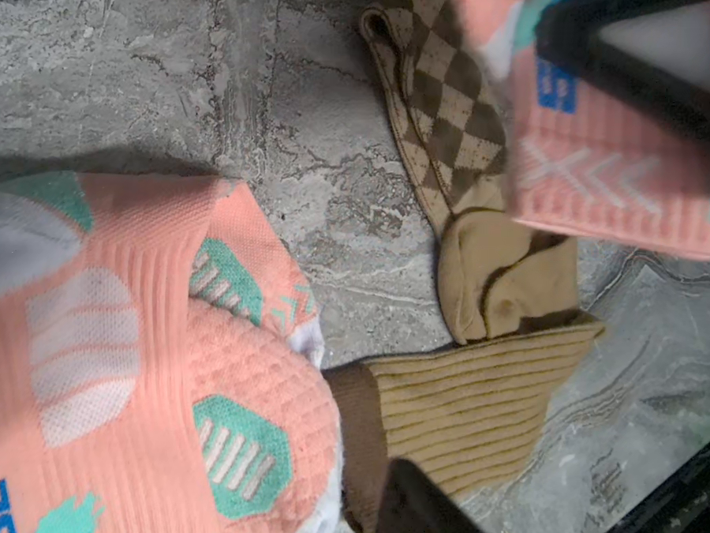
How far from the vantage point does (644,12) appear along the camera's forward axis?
164 millimetres

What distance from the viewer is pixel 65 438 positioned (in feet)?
0.59

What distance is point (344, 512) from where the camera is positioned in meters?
0.27

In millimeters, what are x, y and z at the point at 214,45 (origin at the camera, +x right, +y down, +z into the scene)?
(-70, -106, 257)

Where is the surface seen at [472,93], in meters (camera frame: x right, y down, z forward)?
(0.067, -0.100, 0.350)

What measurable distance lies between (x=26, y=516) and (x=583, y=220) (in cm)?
20.5

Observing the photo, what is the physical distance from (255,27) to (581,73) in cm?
16.4

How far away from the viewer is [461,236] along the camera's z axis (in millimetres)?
330

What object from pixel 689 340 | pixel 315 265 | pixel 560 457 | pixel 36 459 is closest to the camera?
pixel 36 459

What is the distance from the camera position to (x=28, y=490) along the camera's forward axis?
0.17 m

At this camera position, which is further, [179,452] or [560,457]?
[560,457]

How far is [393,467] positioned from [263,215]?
0.18 m

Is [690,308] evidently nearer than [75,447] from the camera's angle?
No

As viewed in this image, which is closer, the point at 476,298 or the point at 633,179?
the point at 633,179

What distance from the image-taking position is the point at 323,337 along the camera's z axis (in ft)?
0.91

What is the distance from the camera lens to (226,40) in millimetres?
261

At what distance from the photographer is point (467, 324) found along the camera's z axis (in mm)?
328

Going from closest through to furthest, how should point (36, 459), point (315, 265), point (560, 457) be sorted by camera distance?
point (36, 459) < point (315, 265) < point (560, 457)

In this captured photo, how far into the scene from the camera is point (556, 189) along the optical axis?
0.19m

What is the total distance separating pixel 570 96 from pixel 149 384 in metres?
0.17

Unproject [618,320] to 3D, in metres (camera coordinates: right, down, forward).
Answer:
(0.159, 0.029, 0.418)

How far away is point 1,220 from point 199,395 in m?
0.10
